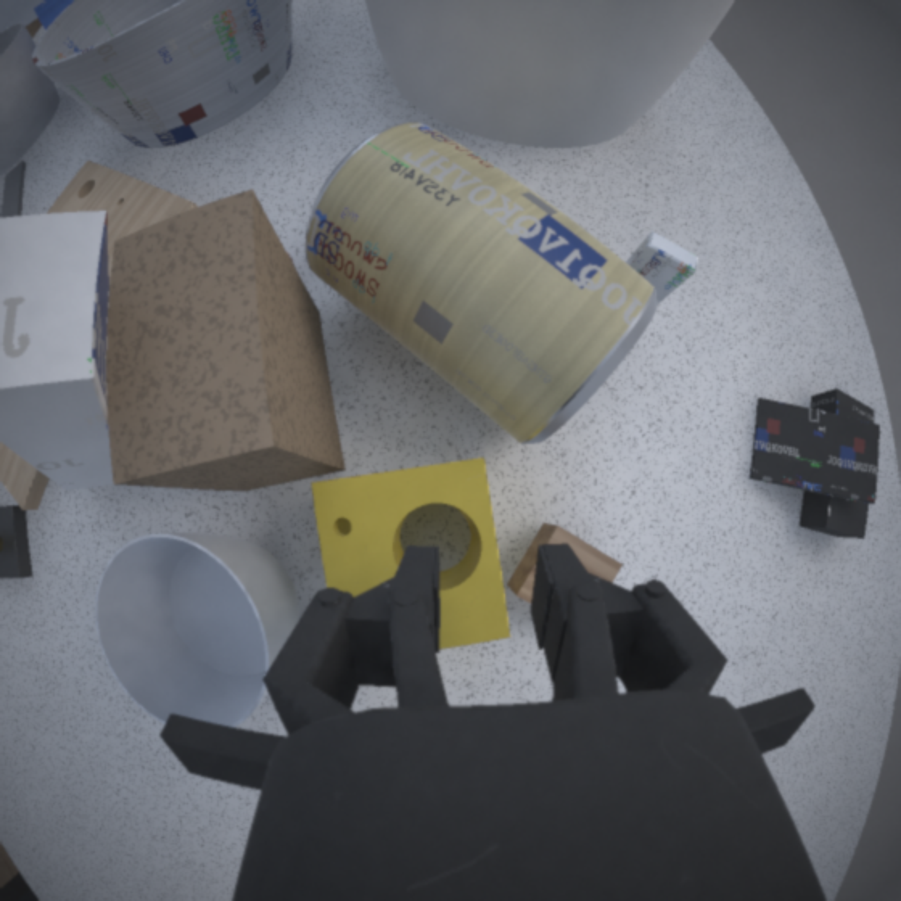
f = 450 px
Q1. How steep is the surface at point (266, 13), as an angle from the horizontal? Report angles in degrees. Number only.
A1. 81

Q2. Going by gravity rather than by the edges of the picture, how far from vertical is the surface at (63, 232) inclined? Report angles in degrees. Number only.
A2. 55

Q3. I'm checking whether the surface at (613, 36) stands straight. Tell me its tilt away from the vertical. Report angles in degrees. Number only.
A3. 2

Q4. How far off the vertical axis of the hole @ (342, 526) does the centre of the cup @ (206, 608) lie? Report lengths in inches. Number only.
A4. 2.7

